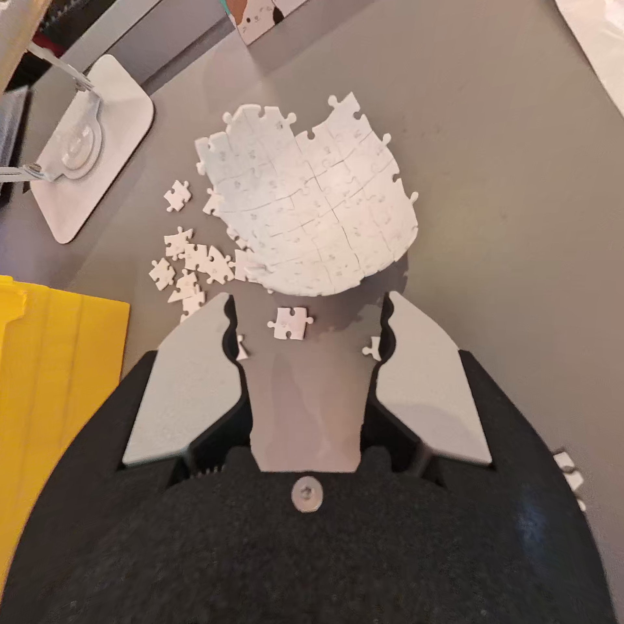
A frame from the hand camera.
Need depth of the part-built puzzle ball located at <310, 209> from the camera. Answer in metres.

Around 0.212 metres.

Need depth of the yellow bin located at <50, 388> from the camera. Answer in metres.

Around 0.232 metres.

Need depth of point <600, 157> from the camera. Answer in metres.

Around 0.158 metres.

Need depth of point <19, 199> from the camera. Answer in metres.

Around 0.412 metres.

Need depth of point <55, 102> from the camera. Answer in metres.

Around 0.393 metres.

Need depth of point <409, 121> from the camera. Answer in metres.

Around 0.202 metres.

